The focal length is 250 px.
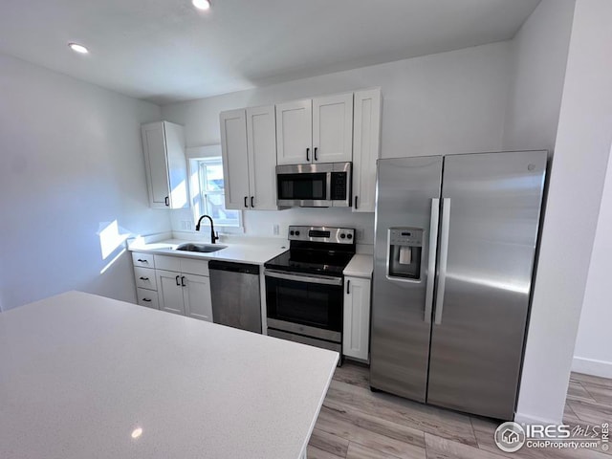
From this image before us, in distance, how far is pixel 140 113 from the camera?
3092 mm

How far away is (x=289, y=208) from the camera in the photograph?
2.77 metres

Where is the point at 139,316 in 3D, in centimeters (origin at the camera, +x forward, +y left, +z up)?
(122, 83, -43)

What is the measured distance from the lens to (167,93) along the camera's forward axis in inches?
114

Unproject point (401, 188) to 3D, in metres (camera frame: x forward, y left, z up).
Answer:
(1.66, -0.64, 0.27)

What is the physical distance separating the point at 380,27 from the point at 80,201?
3.18m

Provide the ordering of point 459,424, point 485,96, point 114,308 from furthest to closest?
point 485,96 → point 459,424 → point 114,308

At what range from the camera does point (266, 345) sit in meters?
1.01

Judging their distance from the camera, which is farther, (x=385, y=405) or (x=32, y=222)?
(x=32, y=222)

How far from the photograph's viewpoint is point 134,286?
10.1ft

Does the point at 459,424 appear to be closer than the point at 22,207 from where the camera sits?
Yes

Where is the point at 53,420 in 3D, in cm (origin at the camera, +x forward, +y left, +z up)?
(67, 69, -52)

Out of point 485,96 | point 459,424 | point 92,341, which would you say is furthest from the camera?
point 485,96

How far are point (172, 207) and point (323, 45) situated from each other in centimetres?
246

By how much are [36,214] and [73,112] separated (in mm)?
1062

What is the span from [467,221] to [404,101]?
1.36m

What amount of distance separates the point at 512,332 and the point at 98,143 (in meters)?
4.04

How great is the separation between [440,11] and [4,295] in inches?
158

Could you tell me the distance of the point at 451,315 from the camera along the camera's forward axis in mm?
1637

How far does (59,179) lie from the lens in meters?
2.38

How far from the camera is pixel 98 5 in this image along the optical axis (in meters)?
1.51

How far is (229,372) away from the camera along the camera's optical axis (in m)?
0.85

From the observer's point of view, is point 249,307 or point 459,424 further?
point 249,307
